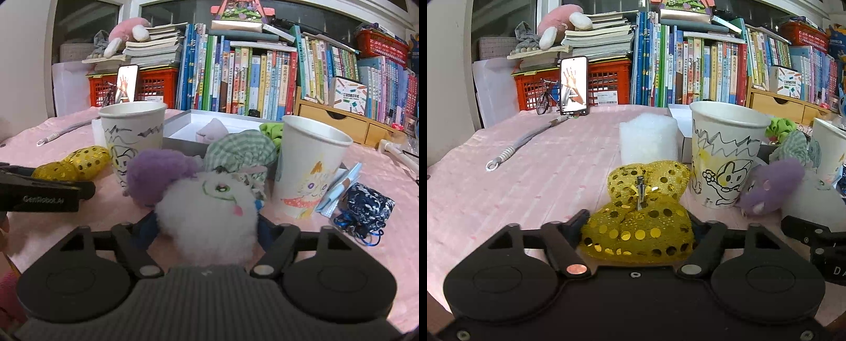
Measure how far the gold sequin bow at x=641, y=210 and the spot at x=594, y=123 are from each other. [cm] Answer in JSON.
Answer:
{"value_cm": 31.2}
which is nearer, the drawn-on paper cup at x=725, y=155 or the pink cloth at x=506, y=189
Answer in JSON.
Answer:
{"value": "drawn-on paper cup"}
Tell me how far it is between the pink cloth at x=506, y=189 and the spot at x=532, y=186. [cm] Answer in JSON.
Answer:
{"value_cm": 3.8}
